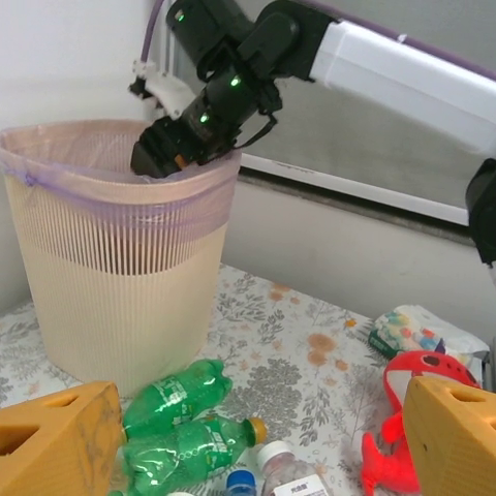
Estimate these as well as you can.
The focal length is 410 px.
### Quick sanity check: is the green bottle near (174, 460) closer than 900 mm to the end effector tips?
Yes.

### How far apart are the fingertips and the beige bin near (121, 247)? In millimeters, please. Just the number.
347

